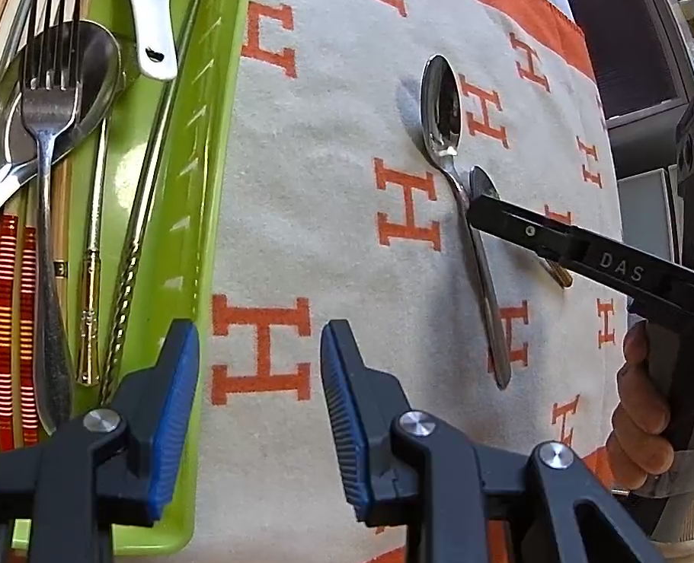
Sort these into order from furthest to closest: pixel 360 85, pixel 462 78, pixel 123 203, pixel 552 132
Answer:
pixel 552 132
pixel 462 78
pixel 360 85
pixel 123 203

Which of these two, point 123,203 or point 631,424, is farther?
point 631,424

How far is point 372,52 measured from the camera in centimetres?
24.7

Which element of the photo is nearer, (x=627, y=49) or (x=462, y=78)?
(x=462, y=78)

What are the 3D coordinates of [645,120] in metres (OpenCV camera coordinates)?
(0.551, -0.255, 0.680)

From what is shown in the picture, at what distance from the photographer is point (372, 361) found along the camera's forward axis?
0.755ft

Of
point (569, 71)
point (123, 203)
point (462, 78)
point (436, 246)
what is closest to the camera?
point (123, 203)

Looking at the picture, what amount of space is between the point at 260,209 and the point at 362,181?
0.06 meters

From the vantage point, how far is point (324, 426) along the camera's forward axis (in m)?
0.21

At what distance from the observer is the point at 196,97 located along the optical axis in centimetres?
16.1

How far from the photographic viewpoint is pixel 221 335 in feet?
0.61

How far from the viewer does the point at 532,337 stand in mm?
318

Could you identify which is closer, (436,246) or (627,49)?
(436,246)

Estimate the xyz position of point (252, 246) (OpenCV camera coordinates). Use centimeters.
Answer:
(-4.0, -1.5, 19.5)

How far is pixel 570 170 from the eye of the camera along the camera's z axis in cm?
37.9

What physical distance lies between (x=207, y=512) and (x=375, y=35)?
0.27 m

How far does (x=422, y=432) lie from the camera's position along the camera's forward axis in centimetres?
8.4

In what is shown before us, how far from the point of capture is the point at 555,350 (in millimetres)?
339

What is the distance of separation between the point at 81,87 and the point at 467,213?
0.20 meters

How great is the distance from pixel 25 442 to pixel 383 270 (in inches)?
7.06

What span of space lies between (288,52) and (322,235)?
9.4 centimetres

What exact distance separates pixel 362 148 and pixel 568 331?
0.24m

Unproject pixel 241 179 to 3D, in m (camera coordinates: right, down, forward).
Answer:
(-0.045, -0.044, 0.193)
